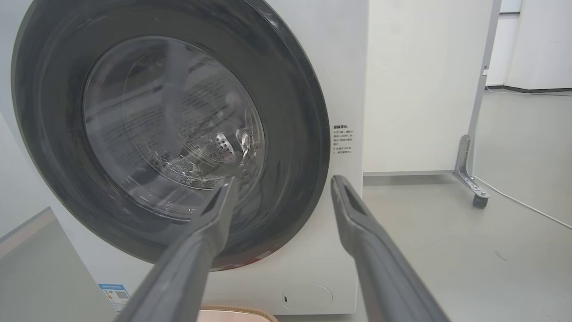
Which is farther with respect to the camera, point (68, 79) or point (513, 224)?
point (513, 224)

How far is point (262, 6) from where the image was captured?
0.31 meters

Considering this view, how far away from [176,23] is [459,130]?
43.38 inches

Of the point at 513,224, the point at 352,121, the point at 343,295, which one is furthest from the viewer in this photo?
the point at 513,224

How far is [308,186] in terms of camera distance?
0.39 meters

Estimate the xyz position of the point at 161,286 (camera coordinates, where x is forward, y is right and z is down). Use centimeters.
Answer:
(6.0, -3.2, 3.2)

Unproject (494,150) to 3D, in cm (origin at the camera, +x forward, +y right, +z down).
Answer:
(139.8, 126.4, -6.6)

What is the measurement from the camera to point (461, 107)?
37.71 inches

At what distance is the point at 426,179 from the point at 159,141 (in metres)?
1.20

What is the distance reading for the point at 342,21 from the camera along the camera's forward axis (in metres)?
0.33

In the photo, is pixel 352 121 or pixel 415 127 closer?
pixel 352 121

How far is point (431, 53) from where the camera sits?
0.90m

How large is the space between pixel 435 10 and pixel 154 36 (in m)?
0.94

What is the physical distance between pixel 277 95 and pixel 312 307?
0.48 meters

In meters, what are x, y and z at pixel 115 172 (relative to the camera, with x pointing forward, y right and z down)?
(0.456, -0.322, 0.023)

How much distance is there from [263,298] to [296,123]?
1.361 feet

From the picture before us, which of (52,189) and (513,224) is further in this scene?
(513,224)

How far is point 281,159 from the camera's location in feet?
1.29

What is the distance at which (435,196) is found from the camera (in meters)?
1.04

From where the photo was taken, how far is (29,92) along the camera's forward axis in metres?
0.37

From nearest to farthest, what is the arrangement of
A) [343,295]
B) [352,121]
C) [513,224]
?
[352,121] < [343,295] < [513,224]

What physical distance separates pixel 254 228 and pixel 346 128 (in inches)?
9.30

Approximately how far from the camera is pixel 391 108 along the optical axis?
0.98 metres
